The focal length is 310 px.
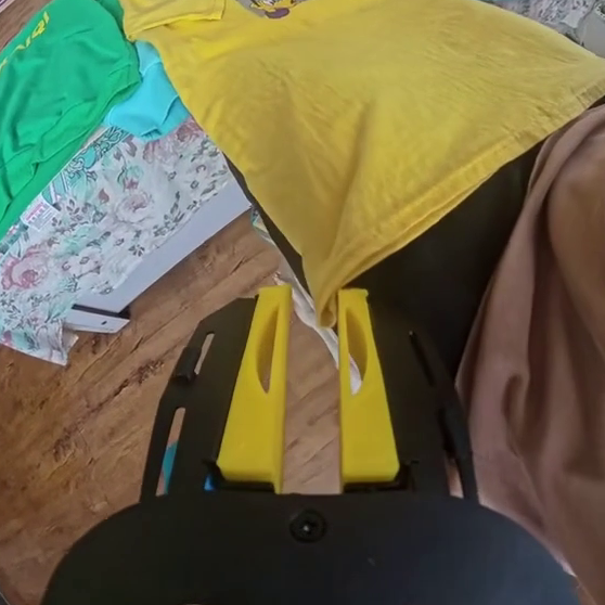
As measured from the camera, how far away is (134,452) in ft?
2.575

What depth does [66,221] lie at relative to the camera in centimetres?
37.3

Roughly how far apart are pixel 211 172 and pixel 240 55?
0.842 ft

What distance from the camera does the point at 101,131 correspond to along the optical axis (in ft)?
0.986

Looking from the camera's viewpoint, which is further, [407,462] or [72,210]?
[72,210]

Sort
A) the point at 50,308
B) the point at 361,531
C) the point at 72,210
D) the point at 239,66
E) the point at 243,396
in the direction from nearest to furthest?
1. the point at 361,531
2. the point at 243,396
3. the point at 239,66
4. the point at 72,210
5. the point at 50,308

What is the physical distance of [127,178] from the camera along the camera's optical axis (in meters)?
0.390

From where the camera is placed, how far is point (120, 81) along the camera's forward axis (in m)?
0.272

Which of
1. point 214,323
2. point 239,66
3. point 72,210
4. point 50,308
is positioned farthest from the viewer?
point 50,308

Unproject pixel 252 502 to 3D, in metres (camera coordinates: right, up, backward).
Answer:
(-0.010, -0.039, -0.052)

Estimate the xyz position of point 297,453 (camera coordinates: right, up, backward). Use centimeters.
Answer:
(-1.6, -39.1, -74.3)

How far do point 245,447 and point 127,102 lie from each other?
1.279 feet

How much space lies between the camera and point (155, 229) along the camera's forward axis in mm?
529

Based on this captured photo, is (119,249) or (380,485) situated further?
(119,249)

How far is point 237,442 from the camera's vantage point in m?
0.069

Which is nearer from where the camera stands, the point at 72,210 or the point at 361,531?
the point at 361,531

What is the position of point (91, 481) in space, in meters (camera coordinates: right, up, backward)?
(-0.704, -0.598, -0.782)

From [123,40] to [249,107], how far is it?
0.284 meters

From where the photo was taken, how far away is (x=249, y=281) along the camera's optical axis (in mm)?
823

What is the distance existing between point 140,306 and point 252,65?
774mm

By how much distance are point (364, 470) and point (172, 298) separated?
2.866 ft

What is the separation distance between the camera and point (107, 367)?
2.734ft

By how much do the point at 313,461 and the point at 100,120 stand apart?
818 millimetres
